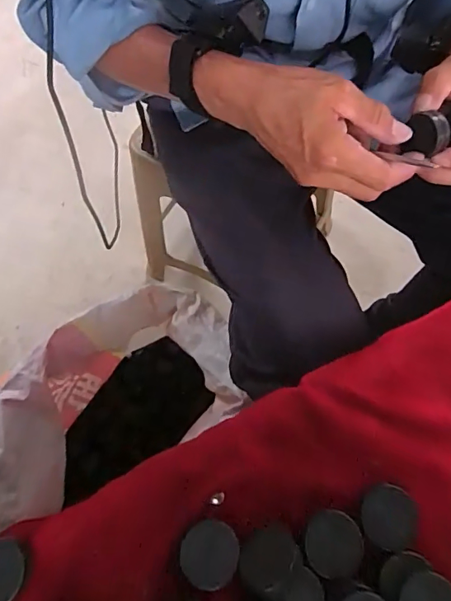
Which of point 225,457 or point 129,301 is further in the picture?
point 129,301

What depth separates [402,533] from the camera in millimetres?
273

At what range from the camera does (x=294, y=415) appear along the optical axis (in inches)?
12.19

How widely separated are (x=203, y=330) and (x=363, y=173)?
35.4 cm

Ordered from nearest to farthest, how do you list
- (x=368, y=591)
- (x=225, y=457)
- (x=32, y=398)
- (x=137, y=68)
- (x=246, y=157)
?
(x=368, y=591) → (x=225, y=457) → (x=137, y=68) → (x=246, y=157) → (x=32, y=398)

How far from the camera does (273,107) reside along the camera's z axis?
315mm

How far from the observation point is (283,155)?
336 mm

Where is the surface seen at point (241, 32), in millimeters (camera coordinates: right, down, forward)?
(14, -214, 346)

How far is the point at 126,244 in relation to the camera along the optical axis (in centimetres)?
114.3

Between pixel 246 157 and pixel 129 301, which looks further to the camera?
pixel 129 301

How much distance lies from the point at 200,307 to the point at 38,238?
707mm

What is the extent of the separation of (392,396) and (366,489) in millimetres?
62

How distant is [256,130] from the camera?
0.346 metres

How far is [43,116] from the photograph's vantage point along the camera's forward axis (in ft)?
4.399

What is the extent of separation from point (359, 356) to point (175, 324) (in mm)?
352

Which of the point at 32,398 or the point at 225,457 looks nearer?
the point at 225,457

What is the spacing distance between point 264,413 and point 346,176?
0.174m

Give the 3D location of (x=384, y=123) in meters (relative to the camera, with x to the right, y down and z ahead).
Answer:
(0.117, -0.131, 0.319)

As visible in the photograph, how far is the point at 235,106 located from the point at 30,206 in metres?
1.026

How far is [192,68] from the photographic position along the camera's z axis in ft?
1.140

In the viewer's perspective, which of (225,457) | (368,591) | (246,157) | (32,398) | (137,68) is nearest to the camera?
(368,591)

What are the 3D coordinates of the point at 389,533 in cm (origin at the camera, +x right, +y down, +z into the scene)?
(9.4, 13.0, 27.4)

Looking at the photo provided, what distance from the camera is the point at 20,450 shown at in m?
0.608
